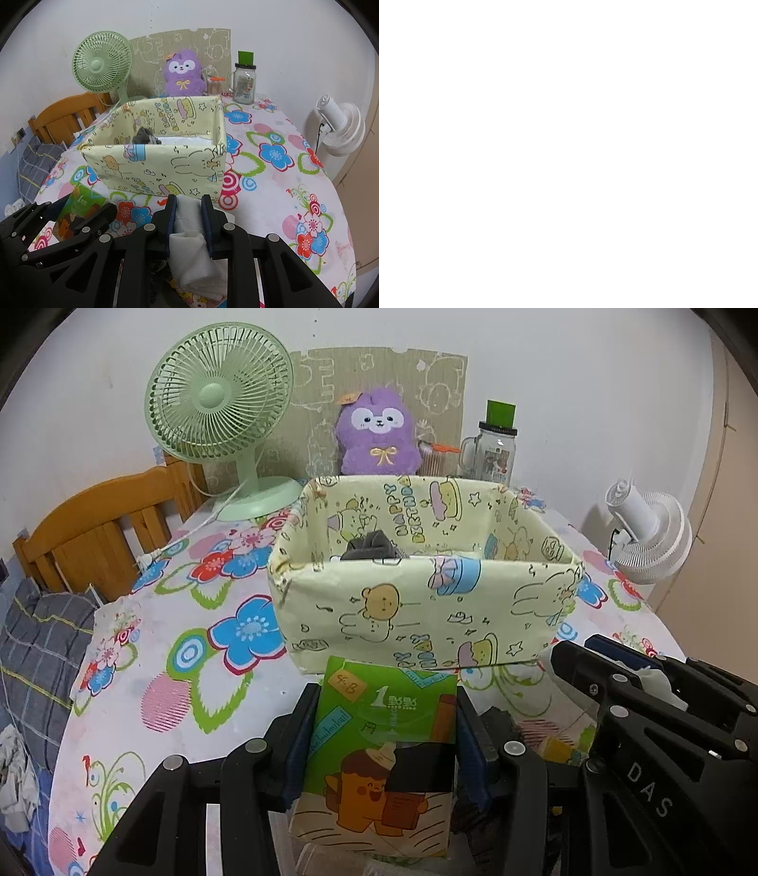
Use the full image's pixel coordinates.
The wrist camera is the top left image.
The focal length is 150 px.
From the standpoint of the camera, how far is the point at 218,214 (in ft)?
0.310

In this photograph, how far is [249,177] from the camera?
0.752ft

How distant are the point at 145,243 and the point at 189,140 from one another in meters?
0.251

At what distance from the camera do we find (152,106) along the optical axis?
0.268 metres

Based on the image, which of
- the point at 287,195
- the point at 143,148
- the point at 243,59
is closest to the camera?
the point at 143,148

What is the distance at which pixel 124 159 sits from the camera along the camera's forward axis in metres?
0.160

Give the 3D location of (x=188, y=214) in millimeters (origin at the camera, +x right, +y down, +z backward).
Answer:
(0, 39, -105)

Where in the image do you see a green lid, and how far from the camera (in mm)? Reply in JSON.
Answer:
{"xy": [246, 58], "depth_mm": 345}

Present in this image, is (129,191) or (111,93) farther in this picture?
(111,93)

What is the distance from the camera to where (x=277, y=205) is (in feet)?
0.605

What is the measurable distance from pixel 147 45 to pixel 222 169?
588 mm

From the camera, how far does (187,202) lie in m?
0.115

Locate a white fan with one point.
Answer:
(341,128)

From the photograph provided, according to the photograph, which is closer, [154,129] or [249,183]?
[249,183]

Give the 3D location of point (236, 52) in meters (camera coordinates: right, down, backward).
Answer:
(0.187, -0.430, -0.430)

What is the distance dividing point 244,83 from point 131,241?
1.619 ft

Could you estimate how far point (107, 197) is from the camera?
0.728ft

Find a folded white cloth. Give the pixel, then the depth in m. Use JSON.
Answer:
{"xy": [192, 251], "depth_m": 0.069}

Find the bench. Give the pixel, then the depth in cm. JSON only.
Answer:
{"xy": [272, 170], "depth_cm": 23.3}

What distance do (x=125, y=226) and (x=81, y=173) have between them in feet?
0.649

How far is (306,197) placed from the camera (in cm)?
18.1
